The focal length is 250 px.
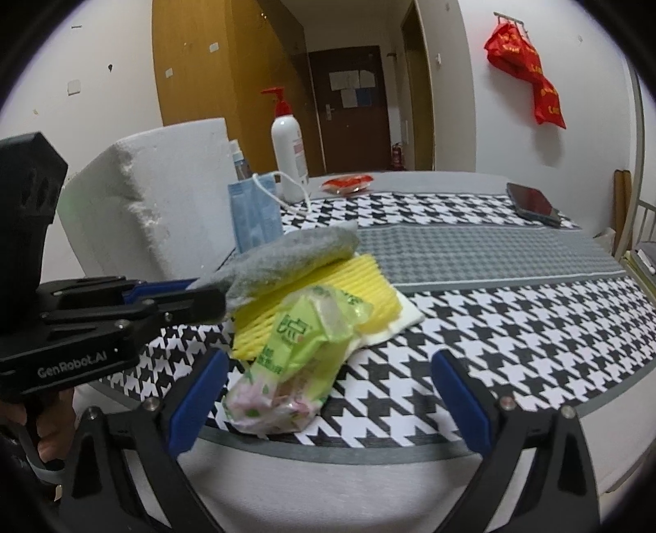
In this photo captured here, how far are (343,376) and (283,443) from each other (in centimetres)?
5.2

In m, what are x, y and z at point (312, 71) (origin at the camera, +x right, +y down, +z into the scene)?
(-0.244, -3.055, 2.758)

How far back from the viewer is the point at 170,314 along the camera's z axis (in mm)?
107

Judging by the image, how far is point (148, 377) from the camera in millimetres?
145

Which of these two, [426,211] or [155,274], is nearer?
[155,274]

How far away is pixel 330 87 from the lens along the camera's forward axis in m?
2.897

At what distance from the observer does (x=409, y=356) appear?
0.464 feet

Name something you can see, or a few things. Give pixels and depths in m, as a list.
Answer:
- grey sock (287, 251): 0.157 m
- phone (533, 202): 0.286 m
- blue face mask (255, 217): 0.193 m
- white pump bottle (289, 151): 0.350 m
- green tissue packet (295, 356): 0.101 m
- yellow sponge (362, 281): 0.165 m

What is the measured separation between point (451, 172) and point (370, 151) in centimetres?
345.9

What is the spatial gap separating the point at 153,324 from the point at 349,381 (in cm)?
10.8

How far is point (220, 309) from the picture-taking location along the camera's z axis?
0.135 metres

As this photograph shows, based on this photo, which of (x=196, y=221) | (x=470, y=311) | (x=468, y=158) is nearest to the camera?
(x=470, y=311)

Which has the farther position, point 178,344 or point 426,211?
point 426,211

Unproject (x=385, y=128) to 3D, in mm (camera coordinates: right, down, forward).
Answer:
(841, -2235, 3199)

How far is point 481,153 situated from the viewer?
3.345 ft

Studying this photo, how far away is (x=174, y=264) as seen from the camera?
188mm

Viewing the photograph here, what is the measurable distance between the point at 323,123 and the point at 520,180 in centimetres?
308.3

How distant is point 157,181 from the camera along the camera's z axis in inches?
6.29
